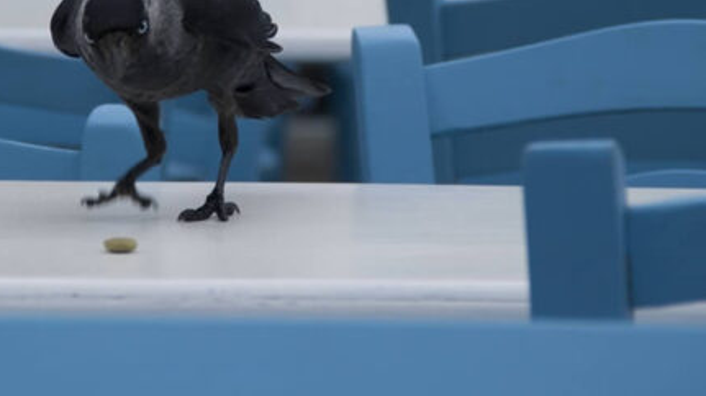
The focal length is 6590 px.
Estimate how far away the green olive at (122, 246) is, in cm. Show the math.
Edge pixels: (103, 245), (137, 245)
Physical size ~ 2.0 cm
Size in the image = 137 - 103 = 34 px
Depth = focal length * physical size / size in the image = 6590 * 2.0 / 34 = 387.6 cm
